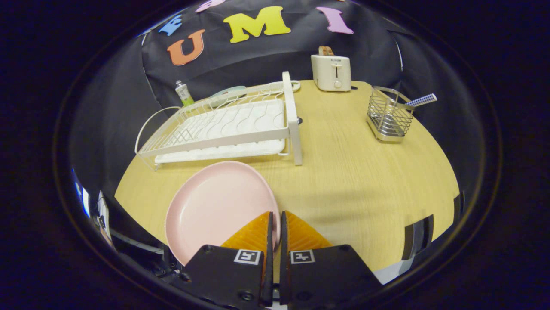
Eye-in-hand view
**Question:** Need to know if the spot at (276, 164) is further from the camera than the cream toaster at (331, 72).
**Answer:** no

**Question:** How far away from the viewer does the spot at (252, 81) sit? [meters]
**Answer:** 0.677 meters

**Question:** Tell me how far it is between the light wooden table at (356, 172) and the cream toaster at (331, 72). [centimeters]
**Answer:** 39.5 centimeters

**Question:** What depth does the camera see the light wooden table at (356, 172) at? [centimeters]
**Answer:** 20.2 centimeters

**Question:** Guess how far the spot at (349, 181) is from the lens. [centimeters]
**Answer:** 19.3 centimeters

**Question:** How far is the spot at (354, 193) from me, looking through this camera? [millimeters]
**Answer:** 177 millimeters

